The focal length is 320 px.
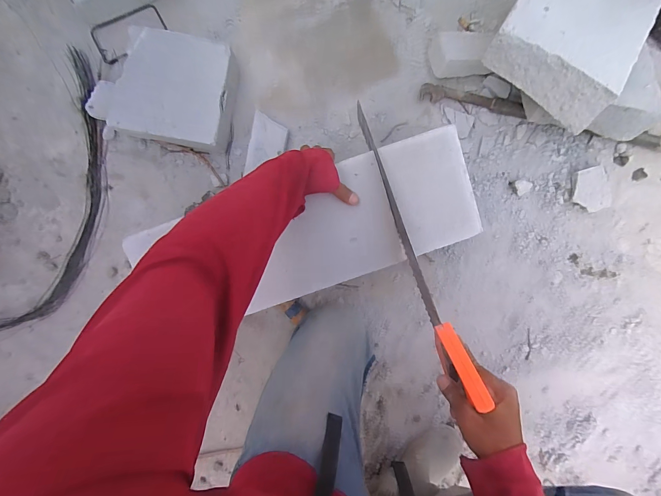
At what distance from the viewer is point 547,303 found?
2.285 ft

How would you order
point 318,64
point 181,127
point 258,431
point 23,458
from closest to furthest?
1. point 23,458
2. point 258,431
3. point 181,127
4. point 318,64

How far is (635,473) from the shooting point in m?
0.706

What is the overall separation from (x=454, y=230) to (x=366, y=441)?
50.4 centimetres

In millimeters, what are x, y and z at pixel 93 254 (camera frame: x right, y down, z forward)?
(-514, 15, 690)

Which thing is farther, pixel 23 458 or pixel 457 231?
pixel 457 231

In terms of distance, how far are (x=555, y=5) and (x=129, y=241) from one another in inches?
31.24

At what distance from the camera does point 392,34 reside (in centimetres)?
67.9

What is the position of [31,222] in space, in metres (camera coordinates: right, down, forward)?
(-0.664, -0.057, 0.706)

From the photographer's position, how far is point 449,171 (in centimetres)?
54.8

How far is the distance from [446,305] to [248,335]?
1.446 feet

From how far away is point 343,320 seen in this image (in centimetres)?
59.7

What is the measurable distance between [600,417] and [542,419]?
0.131 metres

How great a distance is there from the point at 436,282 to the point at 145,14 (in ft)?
2.797

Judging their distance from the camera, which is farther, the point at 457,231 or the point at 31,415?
the point at 457,231

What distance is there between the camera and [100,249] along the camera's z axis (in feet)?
2.254

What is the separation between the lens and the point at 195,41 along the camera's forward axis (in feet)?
2.013

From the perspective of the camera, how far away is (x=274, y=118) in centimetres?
67.6

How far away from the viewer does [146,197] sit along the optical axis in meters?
0.685

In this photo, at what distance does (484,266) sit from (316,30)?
2.066ft

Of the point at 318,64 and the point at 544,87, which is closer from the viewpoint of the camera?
the point at 544,87

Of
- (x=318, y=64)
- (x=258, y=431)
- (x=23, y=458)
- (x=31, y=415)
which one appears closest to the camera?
(x=23, y=458)

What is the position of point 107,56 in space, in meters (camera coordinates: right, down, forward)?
(-0.482, -0.414, 0.688)
